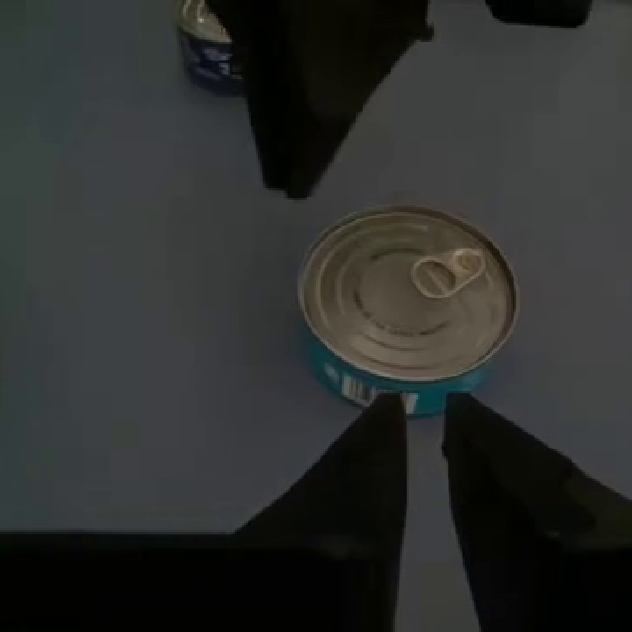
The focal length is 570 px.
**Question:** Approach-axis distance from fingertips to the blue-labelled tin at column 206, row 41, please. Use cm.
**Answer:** 25.5 centimetres

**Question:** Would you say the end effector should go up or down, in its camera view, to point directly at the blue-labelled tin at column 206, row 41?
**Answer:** up

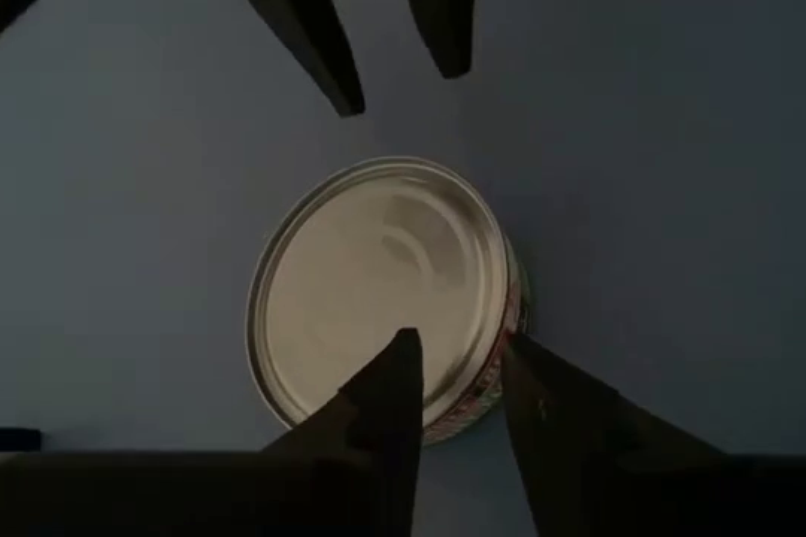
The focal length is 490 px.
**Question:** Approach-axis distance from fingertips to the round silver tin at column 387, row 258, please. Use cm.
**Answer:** 3.5 centimetres

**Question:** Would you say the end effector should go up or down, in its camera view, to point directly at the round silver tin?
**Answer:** up

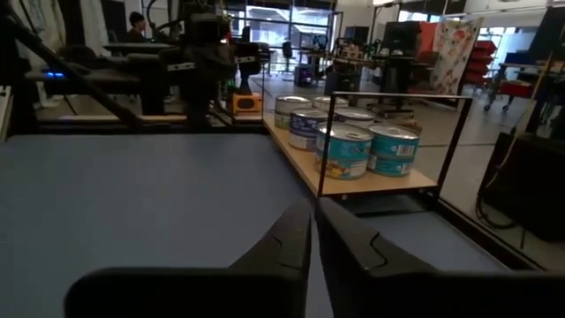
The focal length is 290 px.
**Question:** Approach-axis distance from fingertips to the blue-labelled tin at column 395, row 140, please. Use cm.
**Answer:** 31.8 centimetres

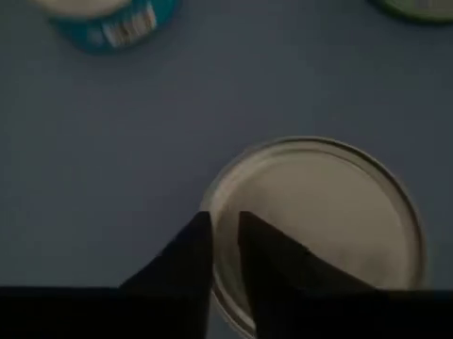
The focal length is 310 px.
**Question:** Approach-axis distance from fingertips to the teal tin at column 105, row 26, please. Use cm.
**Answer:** 7.9 centimetres

